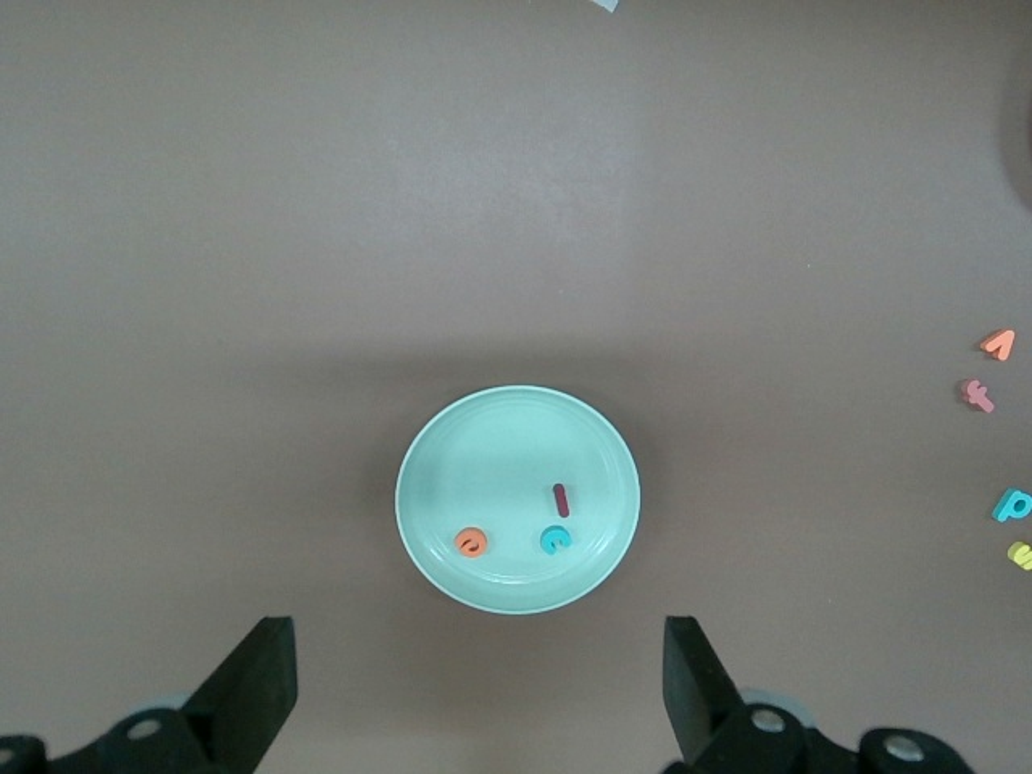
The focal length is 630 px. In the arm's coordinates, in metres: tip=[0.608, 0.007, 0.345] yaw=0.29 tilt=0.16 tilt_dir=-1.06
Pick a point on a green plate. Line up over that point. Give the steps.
Green plate: at (502, 460)
Where the gripper would land: (492, 366)
Error right in the picture: about 0.006 m
Error up in the picture: about -0.078 m
Picture right, in the arm's axes = (cos(yaw), sin(yaw)) = (cos(0.29), sin(0.29)) = (0.958, 0.286)
Picture up, in the arm's axes = (-sin(yaw), cos(yaw)) = (-0.286, 0.958)
Move = error right * picture right + error up * picture up = 0.006 * (0.958, 0.286) + (-0.078) * (-0.286, 0.958) = (0.028, -0.073) m
New position = tip + move = (0.608, 0.007) + (0.028, -0.073) = (0.636, -0.066) m
Distance to move = sqrt(0.028^2 + (-0.073)^2) = 0.078 m
Lined up already (within 0.02 m)? 0.078 >= 0.02, so no
